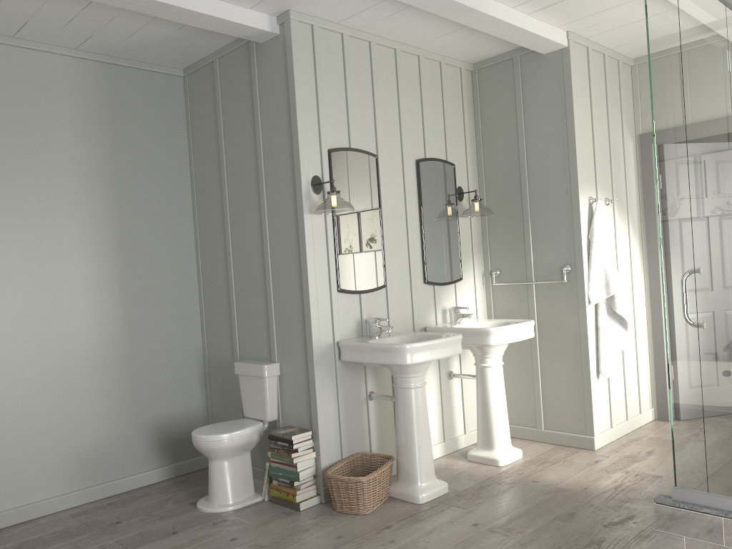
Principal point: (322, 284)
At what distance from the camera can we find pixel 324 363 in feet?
11.9

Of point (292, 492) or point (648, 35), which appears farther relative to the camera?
point (292, 492)

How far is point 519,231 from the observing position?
4.53 meters

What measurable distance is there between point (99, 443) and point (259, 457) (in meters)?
0.99

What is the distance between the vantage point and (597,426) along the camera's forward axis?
4239 millimetres

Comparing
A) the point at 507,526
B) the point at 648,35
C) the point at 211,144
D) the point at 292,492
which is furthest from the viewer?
the point at 211,144

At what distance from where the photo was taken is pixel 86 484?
3854mm

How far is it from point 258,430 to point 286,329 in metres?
0.62

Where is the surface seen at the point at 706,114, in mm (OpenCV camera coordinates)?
(1207, -532, 1980)

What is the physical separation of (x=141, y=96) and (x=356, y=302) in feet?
6.52

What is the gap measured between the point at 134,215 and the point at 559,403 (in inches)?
124

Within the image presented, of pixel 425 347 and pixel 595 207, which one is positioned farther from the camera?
pixel 595 207

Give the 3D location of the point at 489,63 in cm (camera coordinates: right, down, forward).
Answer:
(122, -161, 461)

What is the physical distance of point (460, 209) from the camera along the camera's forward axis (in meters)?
4.56

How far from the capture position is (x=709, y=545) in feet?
6.59

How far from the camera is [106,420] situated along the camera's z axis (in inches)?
155

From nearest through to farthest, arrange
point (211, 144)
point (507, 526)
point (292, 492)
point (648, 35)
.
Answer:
point (648, 35), point (507, 526), point (292, 492), point (211, 144)

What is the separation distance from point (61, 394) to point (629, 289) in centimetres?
400

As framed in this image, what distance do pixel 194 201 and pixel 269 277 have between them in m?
0.98

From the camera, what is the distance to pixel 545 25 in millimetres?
3983

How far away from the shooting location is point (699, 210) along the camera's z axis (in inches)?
79.2

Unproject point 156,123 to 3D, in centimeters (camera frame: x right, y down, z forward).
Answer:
(-111, -109, 426)

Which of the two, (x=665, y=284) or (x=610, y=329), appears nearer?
(x=665, y=284)
